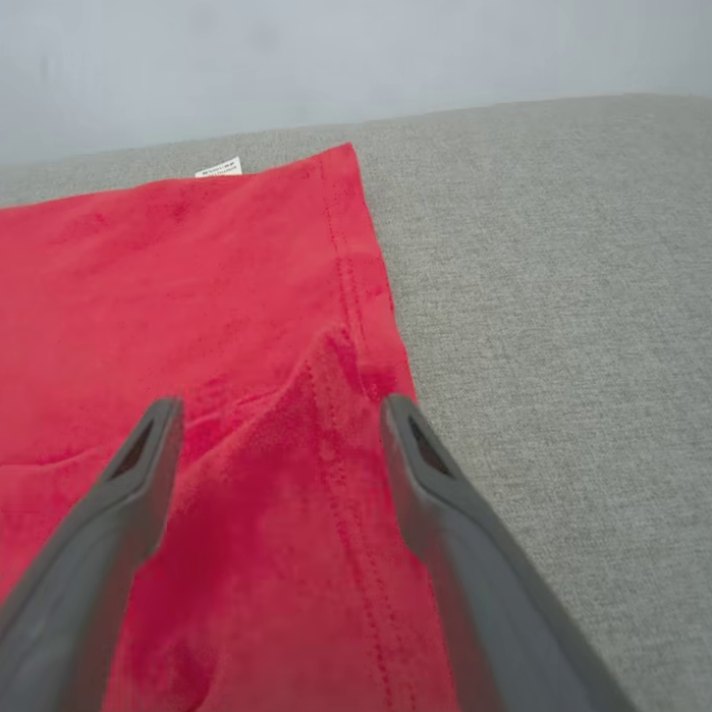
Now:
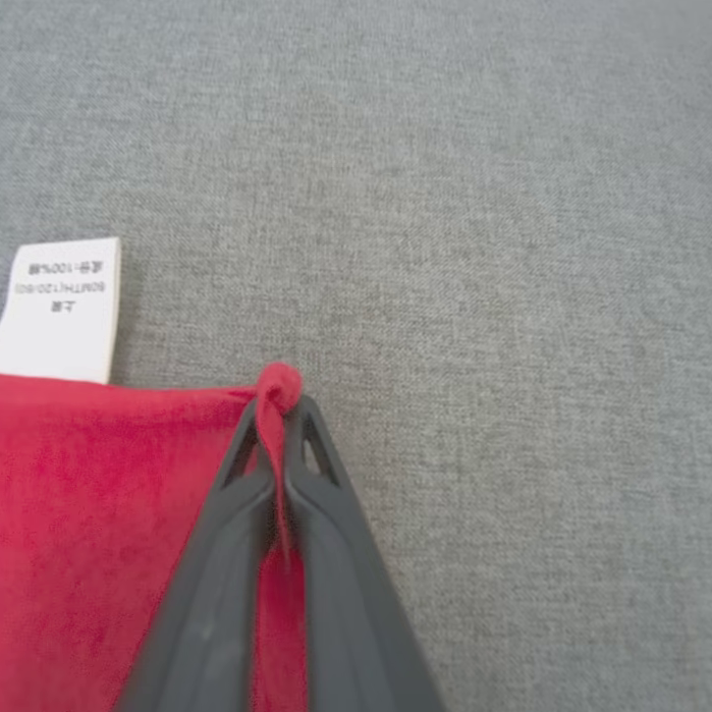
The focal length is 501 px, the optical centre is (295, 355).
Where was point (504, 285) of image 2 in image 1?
[505, 262]
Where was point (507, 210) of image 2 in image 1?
[495, 226]
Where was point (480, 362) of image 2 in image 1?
[502, 302]
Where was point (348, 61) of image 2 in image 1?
[373, 172]
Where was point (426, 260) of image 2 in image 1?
[451, 258]
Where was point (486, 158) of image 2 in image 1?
[473, 203]
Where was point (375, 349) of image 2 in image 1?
[434, 306]
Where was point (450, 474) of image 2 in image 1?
[501, 361]
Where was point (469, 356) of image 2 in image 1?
[494, 300]
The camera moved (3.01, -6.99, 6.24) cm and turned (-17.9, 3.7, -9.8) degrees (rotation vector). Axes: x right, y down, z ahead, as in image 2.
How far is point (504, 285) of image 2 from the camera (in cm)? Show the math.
Match in image 1: (505, 262)
Lens distortion: small
With the camera's turn undone = (505, 262) rotated by (17.9, -3.7, 9.8) degrees = (515, 130)
Disparity in y = 130 - 285 = -155 px
Pixels from centre = 130 - 355 = -225 px
Depth = (focal length * move down - pixels from centre * move ahead) / disparity = (501 * (-6.99) - (-225) * 6.24) / (-155) = (-3501.99 - (-1404)) / (-155) = -2097.99 / (-155) = 13.5 cm
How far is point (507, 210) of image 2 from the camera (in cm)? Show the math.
Match in image 1: (495, 226)
Lens distortion: small
With the camera's turn undone = (495, 226) rotated by (17.9, -3.7, 9.8) degrees = (517, 85)
Disparity in y = 85 - 210 = -125 px
Pixels from centre = 85 - 355 = -270 px
Depth = (focal length * move down - pixels from centre * move ahead) / disparity = (501 * (-6.99) - (-270) * 6.24) / (-125) = (-3501.99 - (-1684.8)) / (-125) = -1817.19 / (-125) = 14.5 cm
